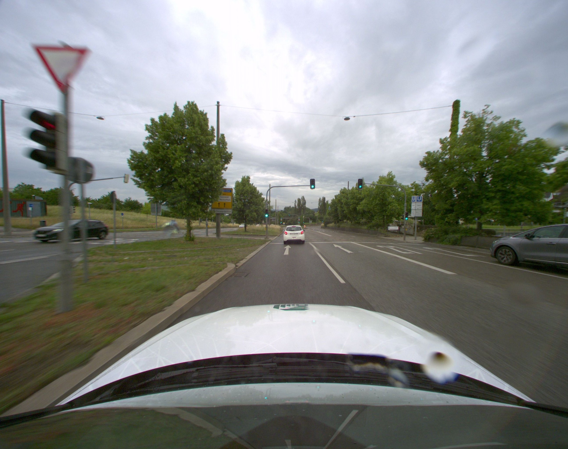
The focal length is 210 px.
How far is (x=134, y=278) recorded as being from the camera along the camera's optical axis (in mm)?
5339

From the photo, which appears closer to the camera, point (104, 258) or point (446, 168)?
point (104, 258)

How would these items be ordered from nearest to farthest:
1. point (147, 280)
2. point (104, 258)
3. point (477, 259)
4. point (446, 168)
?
point (147, 280)
point (104, 258)
point (477, 259)
point (446, 168)

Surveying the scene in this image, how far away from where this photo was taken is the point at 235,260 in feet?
28.2

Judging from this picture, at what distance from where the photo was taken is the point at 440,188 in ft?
51.8

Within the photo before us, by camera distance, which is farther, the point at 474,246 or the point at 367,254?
the point at 474,246

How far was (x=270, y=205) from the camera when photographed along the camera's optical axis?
166 ft

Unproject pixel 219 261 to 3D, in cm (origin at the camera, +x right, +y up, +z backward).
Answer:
(-253, -140, -781)

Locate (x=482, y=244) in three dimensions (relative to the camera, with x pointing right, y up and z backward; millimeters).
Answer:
(12189, -1335, -13325)

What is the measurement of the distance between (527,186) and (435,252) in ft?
23.4

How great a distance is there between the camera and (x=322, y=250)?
39.0ft

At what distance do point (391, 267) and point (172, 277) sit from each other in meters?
6.67

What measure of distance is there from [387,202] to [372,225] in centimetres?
620

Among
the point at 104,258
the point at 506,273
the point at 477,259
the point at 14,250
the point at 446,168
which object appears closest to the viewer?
the point at 506,273

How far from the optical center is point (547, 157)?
12.2 metres

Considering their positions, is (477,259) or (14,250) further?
(14,250)

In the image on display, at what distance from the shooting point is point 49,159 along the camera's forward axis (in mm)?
3157

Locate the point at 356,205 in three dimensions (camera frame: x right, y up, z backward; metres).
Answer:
(12.57, 3.29, -38.93)

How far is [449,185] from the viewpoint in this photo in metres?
15.1

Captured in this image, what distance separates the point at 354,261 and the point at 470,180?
12145 millimetres

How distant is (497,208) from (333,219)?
2191 inches

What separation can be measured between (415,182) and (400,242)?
4.88 meters

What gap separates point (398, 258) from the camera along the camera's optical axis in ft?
28.4
